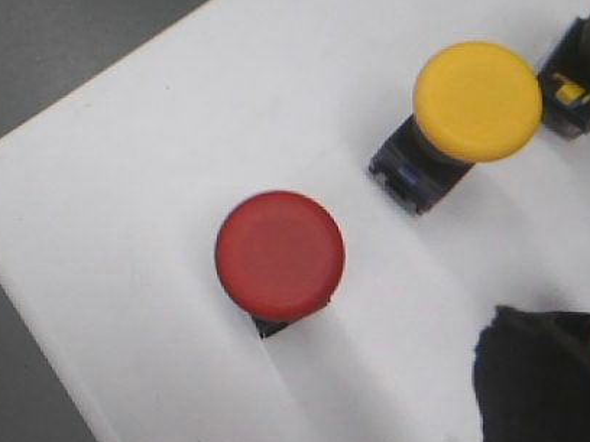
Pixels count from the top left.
**Question:** Assuming x increases rightward, does the yellow button at pixel <479, 94> have a smaller x-coordinate than the image's centre pixel?
**Answer:** no

**Question:** Tap the yellow button at pixel <479, 94> on its right side, camera view. Does the yellow button at pixel <479, 94> end up closer or farther, relative to the red button at pixel <279, 241>?
**Answer:** closer

